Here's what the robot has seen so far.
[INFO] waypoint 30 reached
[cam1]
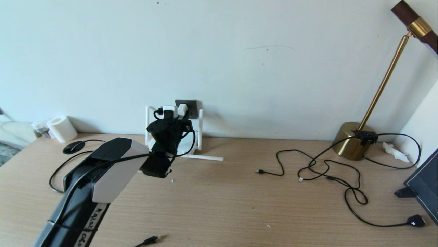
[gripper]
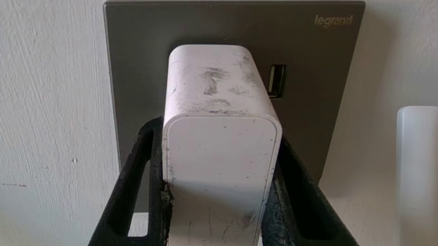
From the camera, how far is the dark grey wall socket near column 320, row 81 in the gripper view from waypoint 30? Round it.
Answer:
14 centimetres
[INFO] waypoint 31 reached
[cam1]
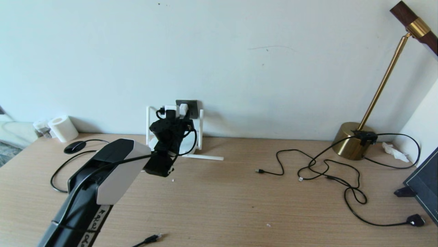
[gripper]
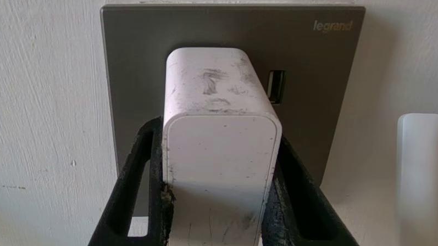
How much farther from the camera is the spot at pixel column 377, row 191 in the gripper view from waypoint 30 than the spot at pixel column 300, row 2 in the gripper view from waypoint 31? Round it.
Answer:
5 centimetres
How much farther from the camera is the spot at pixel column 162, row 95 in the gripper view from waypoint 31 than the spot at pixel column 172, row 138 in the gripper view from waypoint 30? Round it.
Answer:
4 centimetres
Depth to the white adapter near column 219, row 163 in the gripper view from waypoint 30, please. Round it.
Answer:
10 centimetres
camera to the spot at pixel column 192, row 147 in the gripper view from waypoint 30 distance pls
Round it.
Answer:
9 centimetres
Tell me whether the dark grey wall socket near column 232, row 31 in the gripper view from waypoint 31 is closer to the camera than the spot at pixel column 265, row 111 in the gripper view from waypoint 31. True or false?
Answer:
false
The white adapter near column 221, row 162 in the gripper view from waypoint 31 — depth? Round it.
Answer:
10 centimetres
